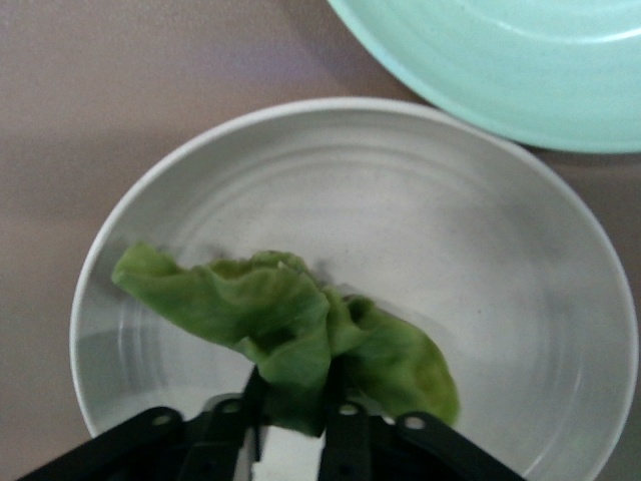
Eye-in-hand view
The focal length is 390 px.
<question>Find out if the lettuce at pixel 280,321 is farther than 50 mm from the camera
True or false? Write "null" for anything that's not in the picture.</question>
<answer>true</answer>
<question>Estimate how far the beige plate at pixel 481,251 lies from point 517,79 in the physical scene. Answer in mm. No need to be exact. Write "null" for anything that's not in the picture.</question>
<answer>That's roughly 56 mm.</answer>
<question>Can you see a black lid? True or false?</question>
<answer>false</answer>
